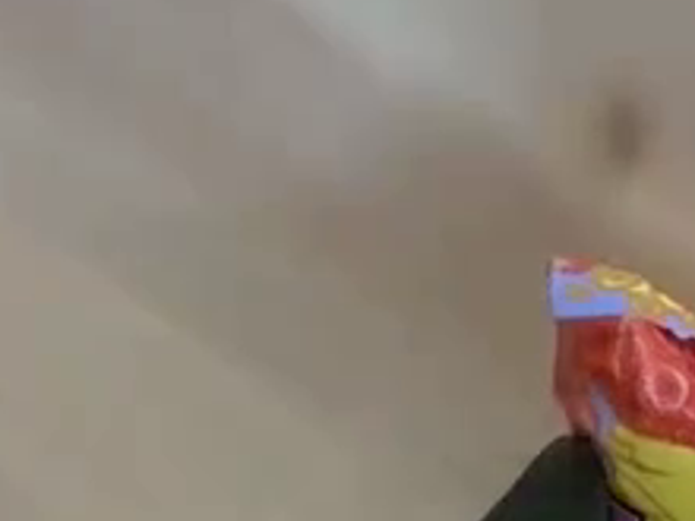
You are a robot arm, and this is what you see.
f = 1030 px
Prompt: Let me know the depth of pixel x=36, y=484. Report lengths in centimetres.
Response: roughly 16 cm

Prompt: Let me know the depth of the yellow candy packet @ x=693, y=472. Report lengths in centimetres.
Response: roughly 8 cm

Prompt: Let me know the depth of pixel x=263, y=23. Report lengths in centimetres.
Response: roughly 14 cm

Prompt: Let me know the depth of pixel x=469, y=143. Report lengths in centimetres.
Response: roughly 14 cm

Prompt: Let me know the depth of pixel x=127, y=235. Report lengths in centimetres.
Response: roughly 15 cm

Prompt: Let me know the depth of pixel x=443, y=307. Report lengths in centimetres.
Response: roughly 14 cm

